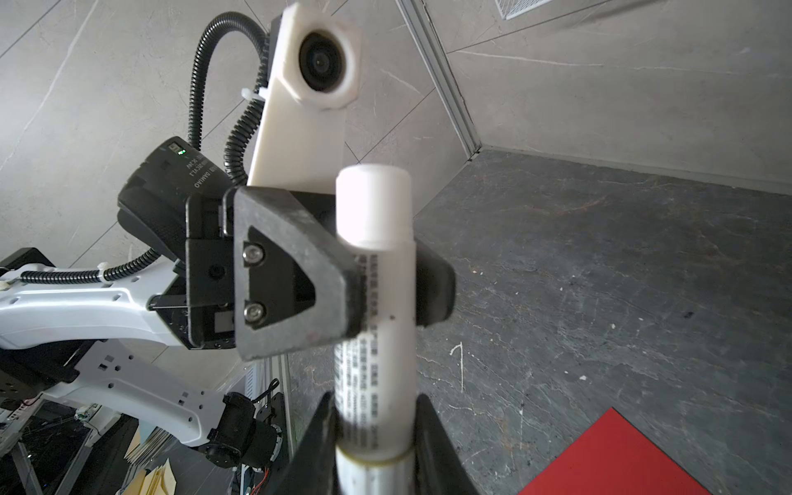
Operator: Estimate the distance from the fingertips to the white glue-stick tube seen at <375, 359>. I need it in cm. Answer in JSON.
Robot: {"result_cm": 3}
